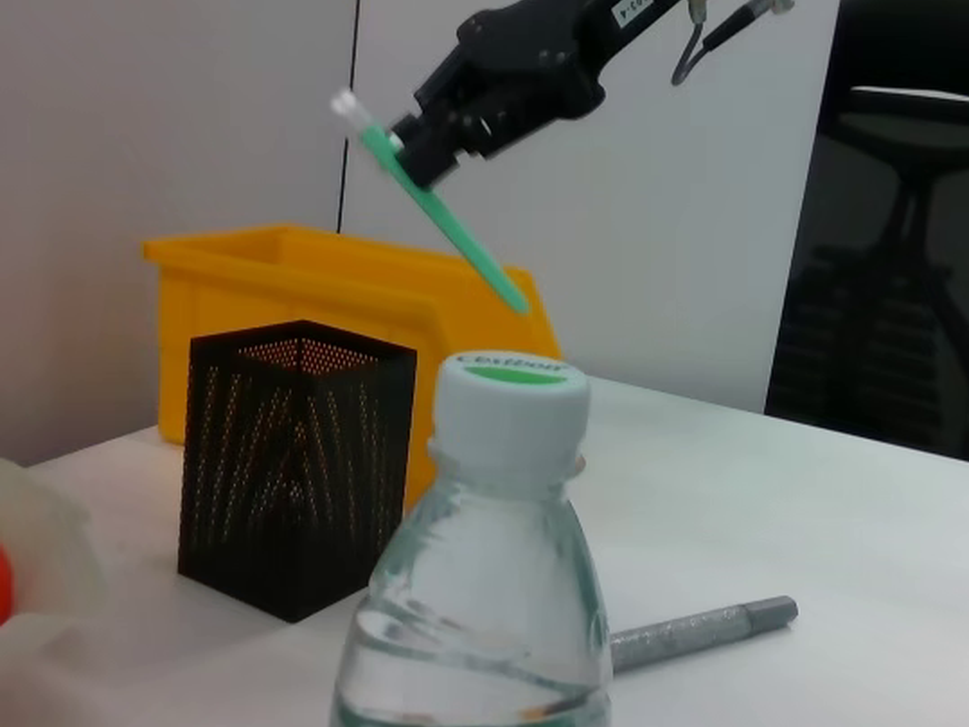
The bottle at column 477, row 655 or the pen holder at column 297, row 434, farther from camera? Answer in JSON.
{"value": "pen holder"}
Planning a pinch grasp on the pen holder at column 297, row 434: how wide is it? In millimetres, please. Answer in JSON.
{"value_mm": 96}
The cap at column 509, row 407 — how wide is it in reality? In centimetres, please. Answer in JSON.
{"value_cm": 3.0}
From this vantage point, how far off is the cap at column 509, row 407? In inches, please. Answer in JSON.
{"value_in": 8.2}
